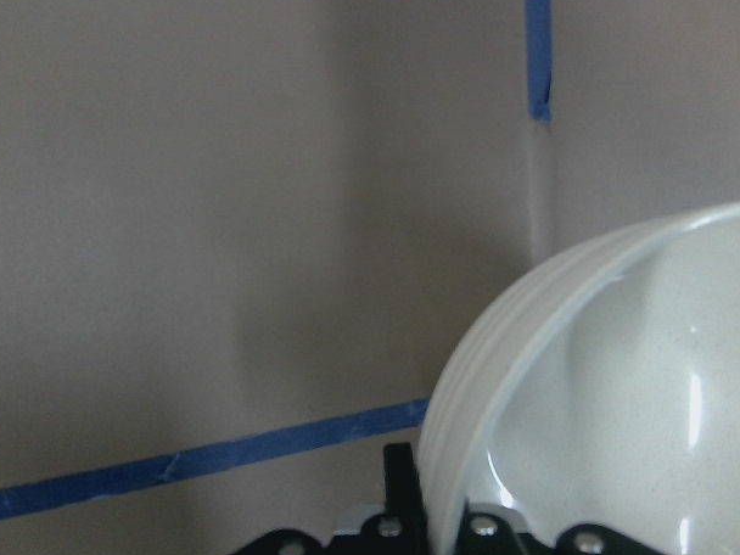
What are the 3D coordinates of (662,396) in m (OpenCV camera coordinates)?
(0.101, 0.041, 0.194)

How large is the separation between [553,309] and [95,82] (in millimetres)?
137

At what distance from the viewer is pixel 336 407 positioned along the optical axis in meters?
0.191

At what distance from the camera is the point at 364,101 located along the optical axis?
17.8 cm

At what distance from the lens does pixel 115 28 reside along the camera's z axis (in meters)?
0.157

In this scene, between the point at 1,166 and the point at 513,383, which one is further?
the point at 1,166

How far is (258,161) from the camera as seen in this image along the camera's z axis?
6.80 inches

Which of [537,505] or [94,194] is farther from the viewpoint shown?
[537,505]

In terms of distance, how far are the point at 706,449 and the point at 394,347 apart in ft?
0.372

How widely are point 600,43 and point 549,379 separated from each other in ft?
0.387

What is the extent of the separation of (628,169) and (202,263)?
15.4 cm

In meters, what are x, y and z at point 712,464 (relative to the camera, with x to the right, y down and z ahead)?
(0.118, 0.064, 0.193)

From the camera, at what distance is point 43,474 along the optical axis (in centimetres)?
17.1

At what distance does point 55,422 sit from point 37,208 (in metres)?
0.064

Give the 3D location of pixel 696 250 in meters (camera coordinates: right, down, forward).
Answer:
(0.099, -0.008, 0.169)

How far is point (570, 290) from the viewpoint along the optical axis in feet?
0.411

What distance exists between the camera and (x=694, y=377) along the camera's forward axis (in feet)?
0.629

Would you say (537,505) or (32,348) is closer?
(32,348)

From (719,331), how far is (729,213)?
6.2 centimetres

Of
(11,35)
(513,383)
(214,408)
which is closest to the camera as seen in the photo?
(513,383)

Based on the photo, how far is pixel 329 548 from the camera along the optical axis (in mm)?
109

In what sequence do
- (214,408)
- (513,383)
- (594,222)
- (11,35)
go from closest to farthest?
(513,383)
(11,35)
(214,408)
(594,222)

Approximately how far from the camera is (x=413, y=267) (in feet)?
0.625
